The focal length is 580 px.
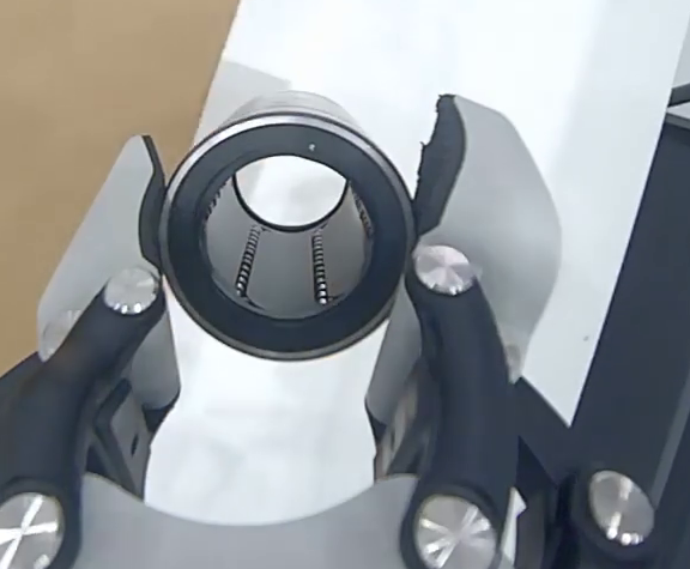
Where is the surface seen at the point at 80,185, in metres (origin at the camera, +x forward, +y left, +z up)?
(0.203, 0.100, 0.035)

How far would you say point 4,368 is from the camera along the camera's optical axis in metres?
0.217

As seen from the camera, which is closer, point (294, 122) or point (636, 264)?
point (294, 122)

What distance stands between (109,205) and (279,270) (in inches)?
1.59

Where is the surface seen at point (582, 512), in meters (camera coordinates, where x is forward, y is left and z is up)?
(0.080, -0.028, -0.027)

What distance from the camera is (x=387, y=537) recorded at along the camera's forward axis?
0.221 ft

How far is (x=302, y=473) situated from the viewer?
401 mm

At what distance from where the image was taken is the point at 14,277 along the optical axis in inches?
8.24

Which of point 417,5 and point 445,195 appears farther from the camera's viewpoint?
point 417,5

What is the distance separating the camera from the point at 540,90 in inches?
14.00

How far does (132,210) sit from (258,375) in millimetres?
297

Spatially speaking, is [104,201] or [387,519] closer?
[387,519]

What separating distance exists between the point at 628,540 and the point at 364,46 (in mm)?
321

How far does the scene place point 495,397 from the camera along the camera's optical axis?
0.081m

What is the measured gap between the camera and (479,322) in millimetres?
87

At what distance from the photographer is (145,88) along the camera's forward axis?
19.7 centimetres

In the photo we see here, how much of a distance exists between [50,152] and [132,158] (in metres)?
0.117

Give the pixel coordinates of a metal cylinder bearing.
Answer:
(288, 238)
